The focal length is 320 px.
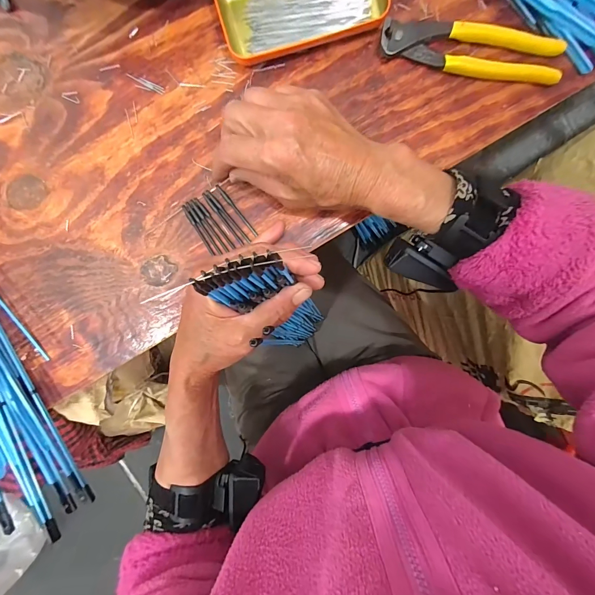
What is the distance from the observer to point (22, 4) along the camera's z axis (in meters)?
0.294

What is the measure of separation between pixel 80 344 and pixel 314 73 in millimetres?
335

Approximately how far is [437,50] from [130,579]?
0.548 metres

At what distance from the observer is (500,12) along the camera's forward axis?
0.303 m

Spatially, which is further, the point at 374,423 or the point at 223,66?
the point at 374,423

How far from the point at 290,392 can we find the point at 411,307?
1.500 feet

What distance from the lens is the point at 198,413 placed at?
28.4cm

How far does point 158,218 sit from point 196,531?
0.295m

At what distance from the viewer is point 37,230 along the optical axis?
302mm

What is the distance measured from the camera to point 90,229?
0.995ft

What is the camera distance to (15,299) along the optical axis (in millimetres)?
305

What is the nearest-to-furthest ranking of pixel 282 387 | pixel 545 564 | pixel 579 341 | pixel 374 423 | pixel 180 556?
pixel 545 564
pixel 579 341
pixel 180 556
pixel 374 423
pixel 282 387

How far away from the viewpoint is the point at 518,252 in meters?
0.230

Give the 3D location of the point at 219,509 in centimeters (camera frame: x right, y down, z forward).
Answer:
(-7.5, 20.4, 31.2)

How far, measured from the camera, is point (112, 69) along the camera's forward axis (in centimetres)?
29.5

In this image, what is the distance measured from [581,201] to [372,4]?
0.793ft

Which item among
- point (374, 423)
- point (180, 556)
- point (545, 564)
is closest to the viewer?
point (545, 564)

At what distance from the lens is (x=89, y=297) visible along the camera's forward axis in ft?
1.006

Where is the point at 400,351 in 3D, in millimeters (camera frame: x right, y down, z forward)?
(157, 82, 494)

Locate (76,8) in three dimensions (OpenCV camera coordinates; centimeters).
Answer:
(-20.1, -26.2, 29.4)

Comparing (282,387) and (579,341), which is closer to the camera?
(579,341)

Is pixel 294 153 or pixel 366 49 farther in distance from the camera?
pixel 366 49

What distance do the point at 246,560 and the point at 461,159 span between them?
14.90 inches
